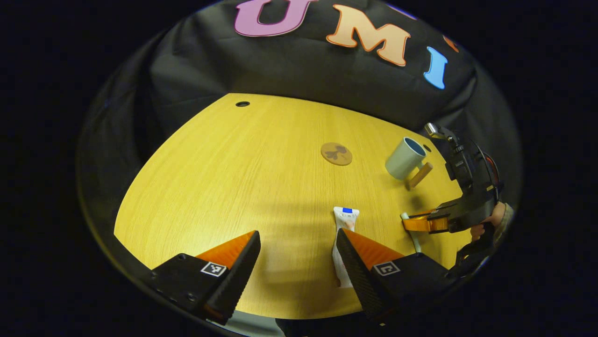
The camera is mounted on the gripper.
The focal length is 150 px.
closer to viewer the toothpaste at [345, 222] vs pixel [349, 150] ... The toothpaste at [345, 222]
pixel [349, 231] camera distance ... 139 mm
camera range gap the desk at [243, 177] over pixel [342, 223] ... 44 mm
nearer the camera, pixel [356, 271] or pixel [175, 191] ... Pixel [356, 271]
